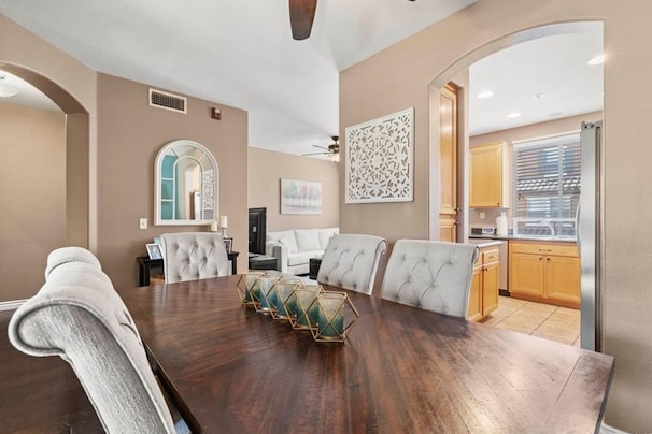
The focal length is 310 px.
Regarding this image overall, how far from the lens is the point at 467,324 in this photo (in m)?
1.22

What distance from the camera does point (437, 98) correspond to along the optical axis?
8.43ft

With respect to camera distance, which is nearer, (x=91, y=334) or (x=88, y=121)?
(x=91, y=334)

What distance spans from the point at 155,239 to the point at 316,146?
12.2 ft

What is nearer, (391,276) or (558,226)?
(391,276)

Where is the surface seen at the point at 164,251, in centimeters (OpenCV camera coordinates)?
(-117, 25, 223)

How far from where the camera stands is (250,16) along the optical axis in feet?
7.64

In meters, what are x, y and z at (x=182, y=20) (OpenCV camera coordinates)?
(-1.11, -1.51, 2.39)

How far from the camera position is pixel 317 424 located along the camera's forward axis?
0.62 metres

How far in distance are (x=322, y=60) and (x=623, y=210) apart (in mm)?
2560

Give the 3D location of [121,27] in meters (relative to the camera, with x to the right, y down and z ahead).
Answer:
(-1.65, -1.53, 2.49)

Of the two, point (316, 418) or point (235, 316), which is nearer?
point (316, 418)

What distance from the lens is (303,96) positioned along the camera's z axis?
12.5ft

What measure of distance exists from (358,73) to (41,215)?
438 centimetres

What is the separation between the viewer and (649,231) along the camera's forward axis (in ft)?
4.84

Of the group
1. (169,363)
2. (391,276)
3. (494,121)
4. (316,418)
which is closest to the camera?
(316,418)

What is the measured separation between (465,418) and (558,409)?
22cm

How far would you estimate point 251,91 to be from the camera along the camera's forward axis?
12.1ft

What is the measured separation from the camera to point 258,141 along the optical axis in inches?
234

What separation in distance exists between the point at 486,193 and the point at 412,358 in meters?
4.79

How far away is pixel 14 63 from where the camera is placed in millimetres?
2377

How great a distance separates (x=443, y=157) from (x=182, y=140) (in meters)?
2.99

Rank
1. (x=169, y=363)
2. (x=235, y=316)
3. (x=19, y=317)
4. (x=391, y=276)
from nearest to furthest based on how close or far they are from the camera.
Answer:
(x=19, y=317)
(x=169, y=363)
(x=235, y=316)
(x=391, y=276)
